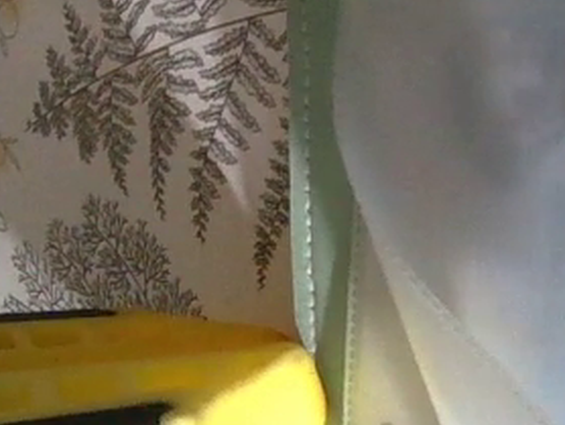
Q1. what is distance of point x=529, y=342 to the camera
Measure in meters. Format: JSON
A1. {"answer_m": 0.110}

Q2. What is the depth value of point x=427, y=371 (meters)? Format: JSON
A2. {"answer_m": 0.125}

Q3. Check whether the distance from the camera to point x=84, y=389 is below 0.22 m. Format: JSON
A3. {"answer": true}

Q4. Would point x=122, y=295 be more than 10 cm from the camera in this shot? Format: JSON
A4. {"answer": true}

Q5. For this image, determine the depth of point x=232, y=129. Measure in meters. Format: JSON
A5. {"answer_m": 0.158}

